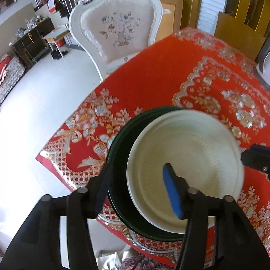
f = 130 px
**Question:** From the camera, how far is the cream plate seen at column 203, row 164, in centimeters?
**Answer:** 14.2

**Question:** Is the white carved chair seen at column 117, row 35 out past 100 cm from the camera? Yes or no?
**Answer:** no

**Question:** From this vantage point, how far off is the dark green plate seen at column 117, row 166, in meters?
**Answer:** 0.136

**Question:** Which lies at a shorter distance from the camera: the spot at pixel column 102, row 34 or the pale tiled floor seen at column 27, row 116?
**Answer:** spot at pixel column 102, row 34

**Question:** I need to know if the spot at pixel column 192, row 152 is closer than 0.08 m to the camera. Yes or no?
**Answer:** no

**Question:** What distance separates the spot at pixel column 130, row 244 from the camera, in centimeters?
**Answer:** 16.9

